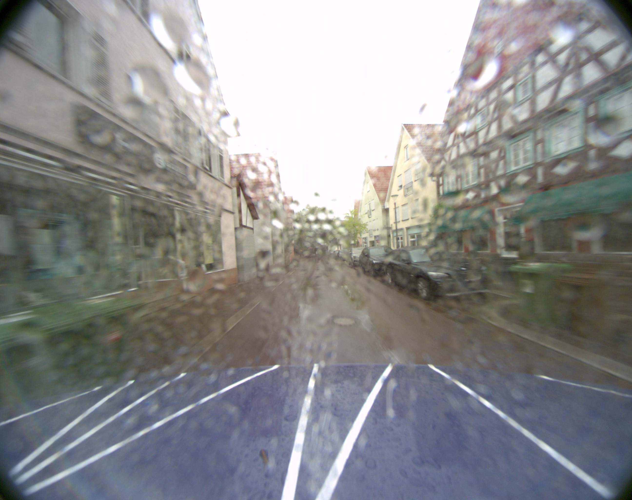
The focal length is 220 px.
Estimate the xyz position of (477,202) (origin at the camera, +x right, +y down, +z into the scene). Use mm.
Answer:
(8160, -2563, 11278)

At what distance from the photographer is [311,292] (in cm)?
883

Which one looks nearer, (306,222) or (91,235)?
(91,235)

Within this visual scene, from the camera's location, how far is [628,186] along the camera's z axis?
609cm

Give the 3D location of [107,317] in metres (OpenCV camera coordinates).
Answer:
(-2.12, 0.66, 2.24)

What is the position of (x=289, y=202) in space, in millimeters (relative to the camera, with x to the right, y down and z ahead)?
(-4570, -8210, 36236)

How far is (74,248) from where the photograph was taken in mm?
4427

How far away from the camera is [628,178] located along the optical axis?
616cm

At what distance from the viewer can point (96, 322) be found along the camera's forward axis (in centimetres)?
211

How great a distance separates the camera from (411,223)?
1906 cm

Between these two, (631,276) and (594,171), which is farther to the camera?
(594,171)

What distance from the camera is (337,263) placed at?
24045mm

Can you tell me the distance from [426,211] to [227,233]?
14.3m

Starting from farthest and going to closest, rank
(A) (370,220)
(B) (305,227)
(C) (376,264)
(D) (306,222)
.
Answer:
1. (D) (306,222)
2. (B) (305,227)
3. (A) (370,220)
4. (C) (376,264)

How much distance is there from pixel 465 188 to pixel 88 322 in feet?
48.2

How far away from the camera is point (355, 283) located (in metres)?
9.99

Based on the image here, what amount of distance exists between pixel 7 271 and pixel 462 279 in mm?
9098

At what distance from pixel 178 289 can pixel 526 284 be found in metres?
8.17

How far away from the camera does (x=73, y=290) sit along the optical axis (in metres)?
4.68

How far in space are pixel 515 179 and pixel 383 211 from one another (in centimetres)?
1805

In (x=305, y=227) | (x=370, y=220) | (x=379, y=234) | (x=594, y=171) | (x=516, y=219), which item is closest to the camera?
(x=594, y=171)

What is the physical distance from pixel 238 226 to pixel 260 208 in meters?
7.25
